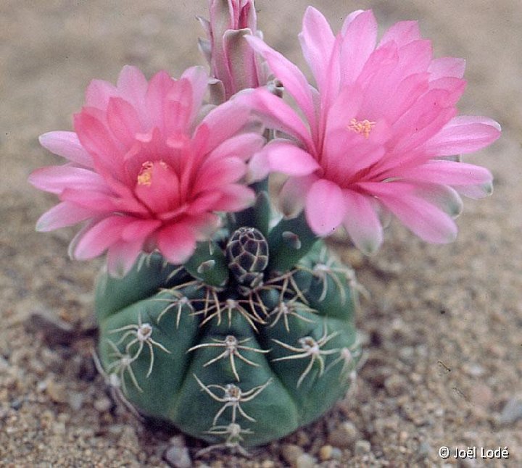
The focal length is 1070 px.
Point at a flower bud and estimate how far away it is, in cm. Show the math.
Pixel: (247, 256)
Endpoints: (245, 227), (249, 287)
Size in pixels = sqrt((249 - 245)^2 + (287 - 227)^2) = 60 px
Physical size: about 1.2 cm
Depth = focal length * physical size / size in pixels = 1070 * 1.2 / 60 = 21.4 cm
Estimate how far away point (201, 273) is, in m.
0.204
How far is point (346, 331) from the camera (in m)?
0.228
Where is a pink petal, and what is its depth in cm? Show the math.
Pixel: (419, 209)
Endpoints: (360, 183), (456, 228)
Size in pixels = sqrt((456 - 360)^2 + (228 - 183)^2) = 106 px
Physical size: about 1.8 cm
Depth = focal length * physical size / size in pixels = 1070 * 1.8 / 106 = 18.2 cm
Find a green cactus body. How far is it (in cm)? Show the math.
Pixel: (233, 336)
Endpoints: (100, 347), (352, 327)
Size in pixels = sqrt((352 - 100)^2 + (347 - 327)^2) = 253 px
Physical size: about 5.1 cm
Depth = focal length * physical size / size in pixels = 1070 * 5.1 / 253 = 21.6 cm
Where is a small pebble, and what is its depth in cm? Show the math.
Pixel: (51, 327)
Endpoints: (29, 317), (74, 339)
Size in pixels = sqrt((74 - 29)^2 + (339 - 317)^2) = 50 px
Physical size: about 1.2 cm
Depth = focal length * physical size / size in pixels = 1070 * 1.2 / 50 = 25.7 cm
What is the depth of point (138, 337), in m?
0.211
